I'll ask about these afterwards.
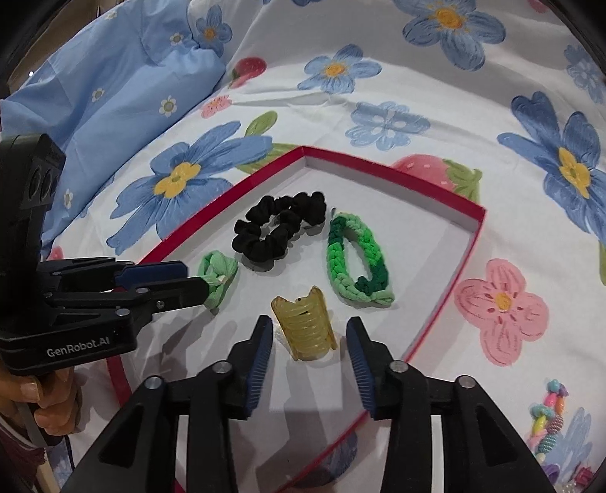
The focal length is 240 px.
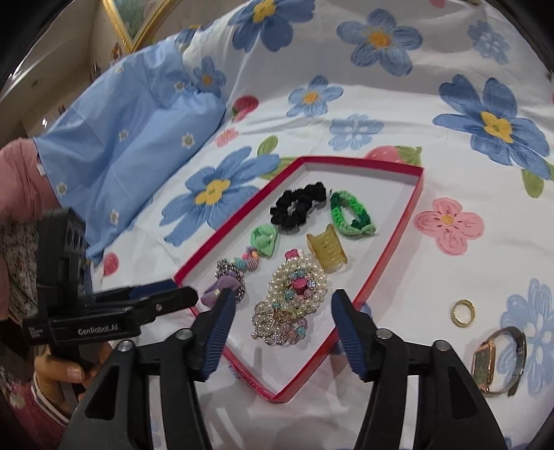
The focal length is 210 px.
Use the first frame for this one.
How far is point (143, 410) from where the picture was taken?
around 0.05 m
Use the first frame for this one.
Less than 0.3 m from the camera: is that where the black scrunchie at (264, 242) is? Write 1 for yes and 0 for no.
1
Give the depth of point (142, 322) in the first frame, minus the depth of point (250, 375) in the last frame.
-0.05 m
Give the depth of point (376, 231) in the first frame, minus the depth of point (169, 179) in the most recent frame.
-0.36 m
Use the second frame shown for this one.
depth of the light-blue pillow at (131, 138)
around 0.56 m
